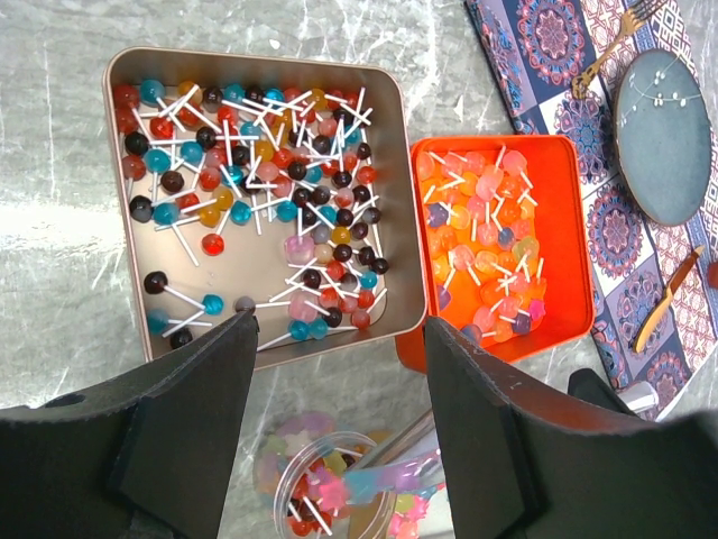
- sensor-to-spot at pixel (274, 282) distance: 0.318 m.
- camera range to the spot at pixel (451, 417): 0.109 m.
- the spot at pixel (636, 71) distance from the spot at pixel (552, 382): 0.373 m.
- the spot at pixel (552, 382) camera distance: 0.463 m.
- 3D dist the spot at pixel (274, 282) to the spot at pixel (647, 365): 0.496 m.
